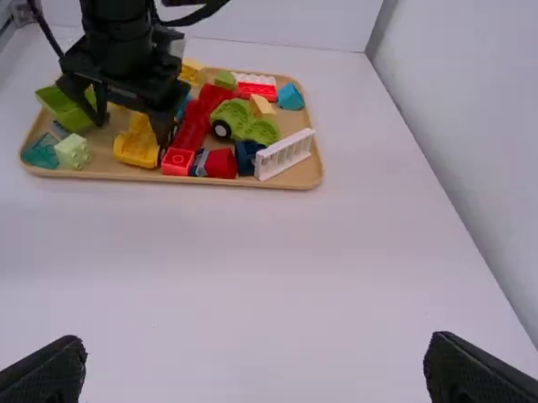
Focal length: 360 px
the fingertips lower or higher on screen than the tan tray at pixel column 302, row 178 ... Lower
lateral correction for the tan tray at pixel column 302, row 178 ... Right
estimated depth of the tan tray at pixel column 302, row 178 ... 48 centimetres
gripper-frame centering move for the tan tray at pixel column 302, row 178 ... 6 centimetres right and 8 centimetres down
